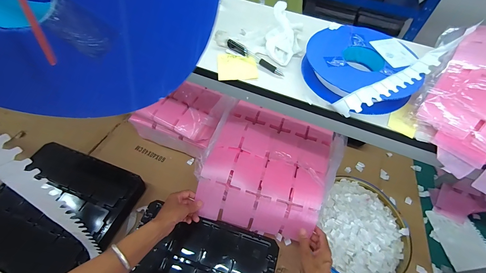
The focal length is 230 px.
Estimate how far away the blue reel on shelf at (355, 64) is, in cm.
44.3
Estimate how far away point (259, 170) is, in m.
0.628
